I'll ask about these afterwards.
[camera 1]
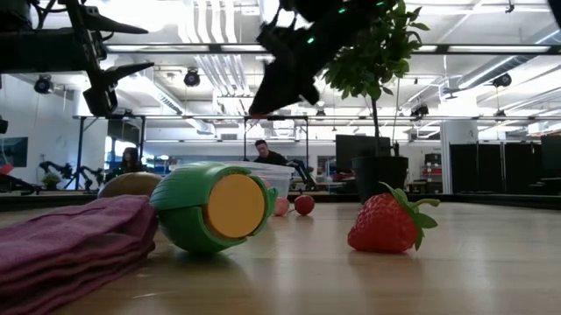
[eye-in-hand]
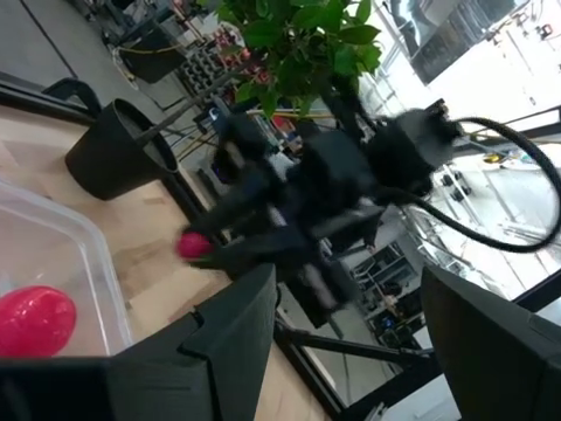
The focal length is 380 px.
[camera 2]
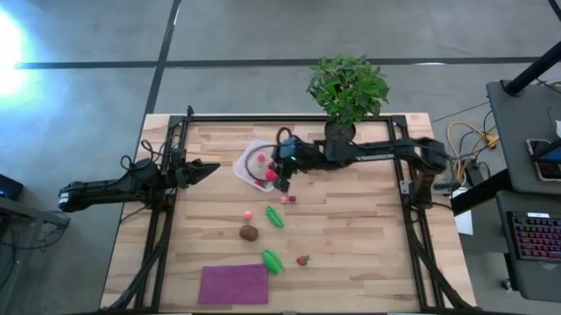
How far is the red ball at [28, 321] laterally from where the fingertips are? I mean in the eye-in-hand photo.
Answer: Left: 0.200 meters
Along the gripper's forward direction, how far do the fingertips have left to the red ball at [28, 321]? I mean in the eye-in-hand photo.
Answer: Around 0.110 meters
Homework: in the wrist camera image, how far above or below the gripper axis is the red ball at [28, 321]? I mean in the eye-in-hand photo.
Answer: Down: 0.096 meters
